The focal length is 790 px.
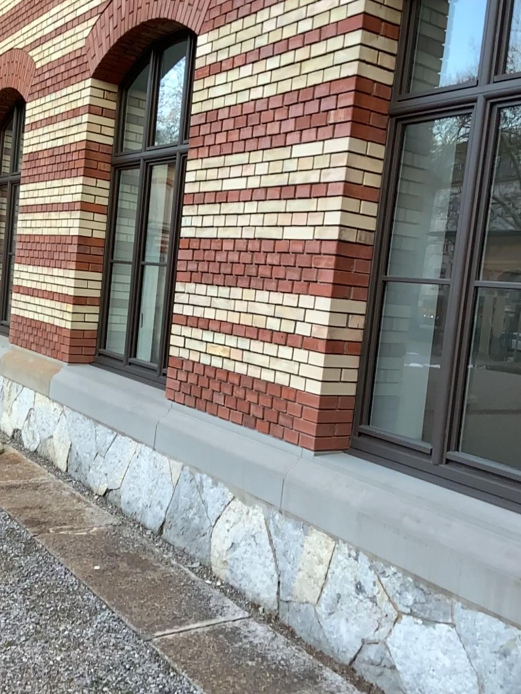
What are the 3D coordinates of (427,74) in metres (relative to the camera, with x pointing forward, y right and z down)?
(4.18, 0.89, -1.45)

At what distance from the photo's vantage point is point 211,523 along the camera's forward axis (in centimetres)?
445

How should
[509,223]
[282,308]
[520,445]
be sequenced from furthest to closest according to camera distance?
[282,308], [509,223], [520,445]

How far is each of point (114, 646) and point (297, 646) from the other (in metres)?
0.84

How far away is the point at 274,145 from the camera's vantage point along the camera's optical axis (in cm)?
424

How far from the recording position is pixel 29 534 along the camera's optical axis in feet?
15.6

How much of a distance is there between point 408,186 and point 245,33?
136 centimetres

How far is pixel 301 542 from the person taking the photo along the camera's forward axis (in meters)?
3.79

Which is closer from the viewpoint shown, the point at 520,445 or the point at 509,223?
the point at 520,445

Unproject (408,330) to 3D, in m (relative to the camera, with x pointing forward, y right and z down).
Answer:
(4.22, 0.79, -0.09)

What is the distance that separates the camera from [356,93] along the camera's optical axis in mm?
3826

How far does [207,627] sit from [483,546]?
57.2 inches

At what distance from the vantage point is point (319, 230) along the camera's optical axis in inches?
155

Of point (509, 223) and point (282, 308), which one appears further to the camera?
point (282, 308)

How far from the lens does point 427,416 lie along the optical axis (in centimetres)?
372

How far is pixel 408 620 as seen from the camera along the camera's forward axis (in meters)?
3.21

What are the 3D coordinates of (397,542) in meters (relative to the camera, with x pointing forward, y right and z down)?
(3.27, 0.56, 0.81)

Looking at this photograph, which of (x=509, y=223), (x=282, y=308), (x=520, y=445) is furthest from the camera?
(x=282, y=308)

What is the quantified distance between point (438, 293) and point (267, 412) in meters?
1.10

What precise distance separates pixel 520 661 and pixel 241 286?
2446mm

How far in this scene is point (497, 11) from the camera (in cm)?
338

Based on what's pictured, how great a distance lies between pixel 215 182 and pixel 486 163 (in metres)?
1.82
